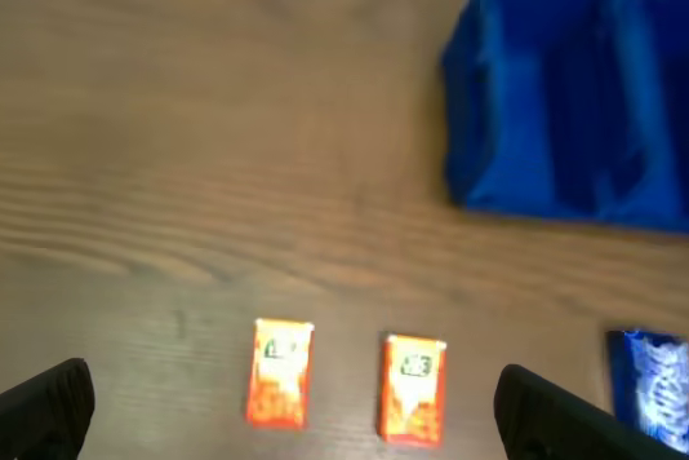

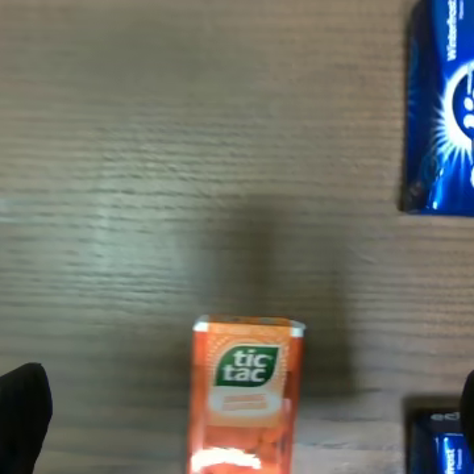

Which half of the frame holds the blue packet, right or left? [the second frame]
right
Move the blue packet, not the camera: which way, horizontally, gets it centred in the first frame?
left
